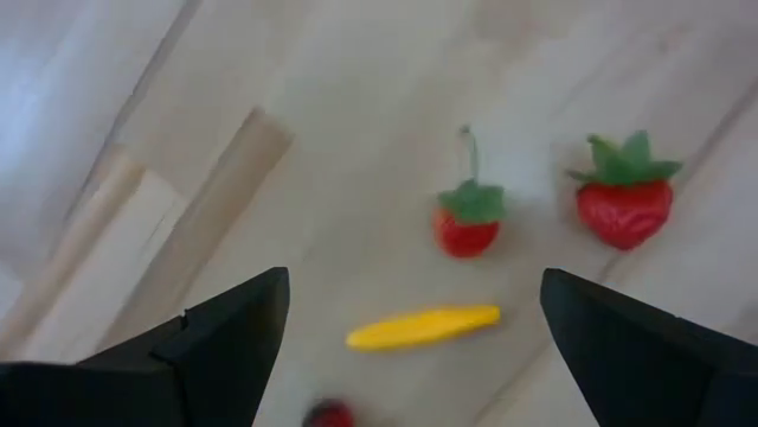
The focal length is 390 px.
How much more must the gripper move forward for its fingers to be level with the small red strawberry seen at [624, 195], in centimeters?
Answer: 3.5 cm.
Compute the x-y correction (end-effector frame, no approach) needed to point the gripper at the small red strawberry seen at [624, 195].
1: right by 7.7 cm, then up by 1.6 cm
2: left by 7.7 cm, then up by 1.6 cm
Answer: 1
